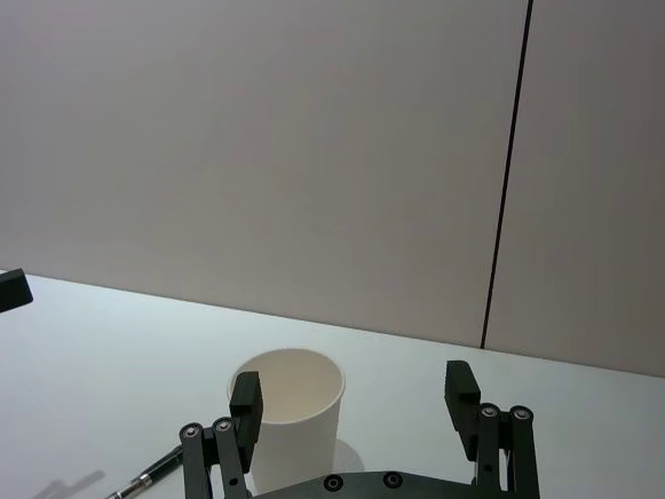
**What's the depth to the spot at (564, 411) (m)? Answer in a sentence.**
From the viewpoint of this photo, the spot at (564, 411) is 0.468 m away.

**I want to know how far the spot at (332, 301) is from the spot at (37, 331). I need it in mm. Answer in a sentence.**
The spot at (37, 331) lies at a distance from the spot at (332, 301) of about 397 mm.

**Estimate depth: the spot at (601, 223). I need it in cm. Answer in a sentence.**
The camera sees the spot at (601, 223) at a depth of 45.8 cm.

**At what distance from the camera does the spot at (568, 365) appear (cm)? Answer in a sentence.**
From the lens, the spot at (568, 365) is about 52.7 cm away.

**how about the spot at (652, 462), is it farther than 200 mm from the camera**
Yes

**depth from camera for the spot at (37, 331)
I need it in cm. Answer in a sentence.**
The distance between the lens and the spot at (37, 331) is 60.6 cm.

